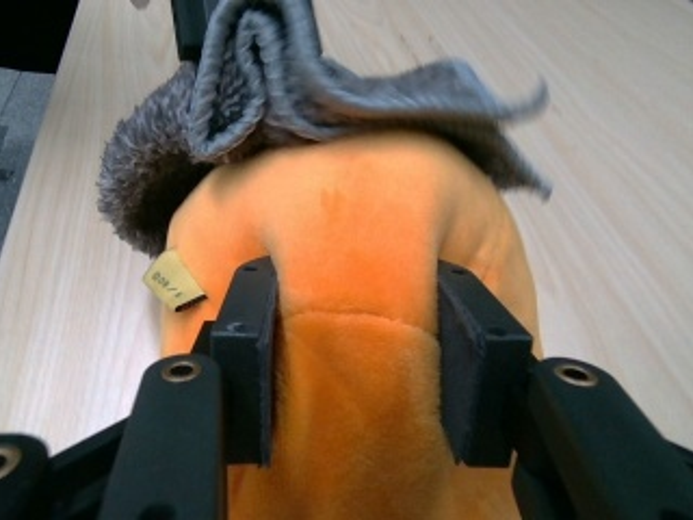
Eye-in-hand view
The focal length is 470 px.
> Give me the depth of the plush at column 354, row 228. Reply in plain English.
Along the camera's viewing axis, the plush at column 354, row 228 is 9 centimetres out.
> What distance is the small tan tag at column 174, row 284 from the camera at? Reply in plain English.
The camera sees the small tan tag at column 174, row 284 at a depth of 11 centimetres.
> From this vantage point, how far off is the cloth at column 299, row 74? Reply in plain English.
By my estimate, the cloth at column 299, row 74 is 9 centimetres from the camera.
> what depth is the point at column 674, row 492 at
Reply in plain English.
The estimated depth of the point at column 674, row 492 from the camera is 5 centimetres.
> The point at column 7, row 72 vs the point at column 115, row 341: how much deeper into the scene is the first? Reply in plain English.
The additional distance from the camera to the point at column 7, row 72, beyond the point at column 115, row 341, is 123 centimetres.
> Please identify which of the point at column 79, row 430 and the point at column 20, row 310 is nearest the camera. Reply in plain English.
Between the point at column 79, row 430 and the point at column 20, row 310, the one that comes first in depth is the point at column 79, row 430.
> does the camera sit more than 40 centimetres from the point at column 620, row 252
no
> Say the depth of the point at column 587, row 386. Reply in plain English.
The distance between the camera and the point at column 587, row 386 comes out to 7 centimetres.
